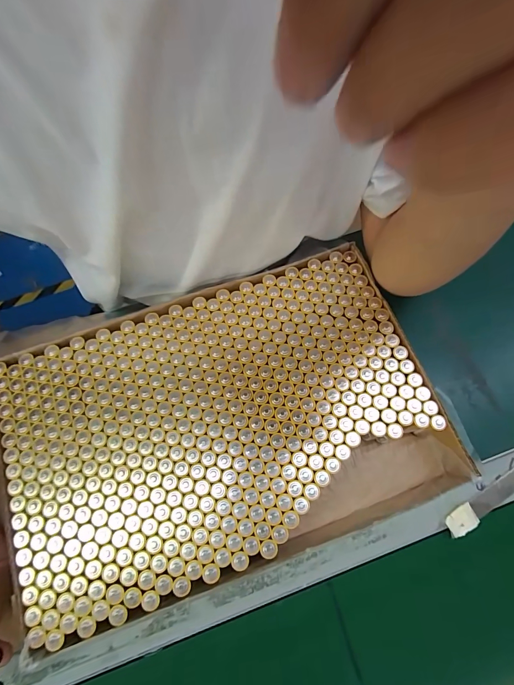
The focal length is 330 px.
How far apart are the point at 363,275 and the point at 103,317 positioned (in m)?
0.294

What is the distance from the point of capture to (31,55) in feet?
0.571

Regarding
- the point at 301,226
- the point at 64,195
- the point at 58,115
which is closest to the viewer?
the point at 58,115

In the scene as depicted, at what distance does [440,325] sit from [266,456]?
0.242 metres

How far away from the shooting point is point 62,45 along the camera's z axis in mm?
171

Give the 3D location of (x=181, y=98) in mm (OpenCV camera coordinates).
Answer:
(-39, -128, 194)

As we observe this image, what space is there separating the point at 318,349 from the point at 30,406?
26.9cm

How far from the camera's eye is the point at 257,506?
0.257 metres

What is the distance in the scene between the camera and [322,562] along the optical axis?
0.278 m

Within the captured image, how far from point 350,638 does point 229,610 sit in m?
0.418

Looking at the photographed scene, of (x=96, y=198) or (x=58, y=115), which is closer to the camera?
(x=58, y=115)

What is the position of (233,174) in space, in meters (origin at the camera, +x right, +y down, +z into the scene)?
(-0.015, -0.109, 0.234)

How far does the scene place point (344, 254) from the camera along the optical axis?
13.70 inches

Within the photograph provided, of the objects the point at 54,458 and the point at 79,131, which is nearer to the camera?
the point at 79,131

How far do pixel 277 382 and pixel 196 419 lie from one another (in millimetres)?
80

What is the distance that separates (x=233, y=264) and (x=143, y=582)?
282mm

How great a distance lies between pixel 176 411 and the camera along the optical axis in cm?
29.4

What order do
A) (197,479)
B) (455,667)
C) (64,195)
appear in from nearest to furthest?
(64,195) → (197,479) → (455,667)

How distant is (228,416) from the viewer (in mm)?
289

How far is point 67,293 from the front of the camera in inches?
56.18

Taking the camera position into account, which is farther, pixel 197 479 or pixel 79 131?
pixel 197 479

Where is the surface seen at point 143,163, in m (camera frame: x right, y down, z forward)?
(-0.068, -0.107, 0.218)

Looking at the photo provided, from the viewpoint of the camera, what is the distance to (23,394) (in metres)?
0.309
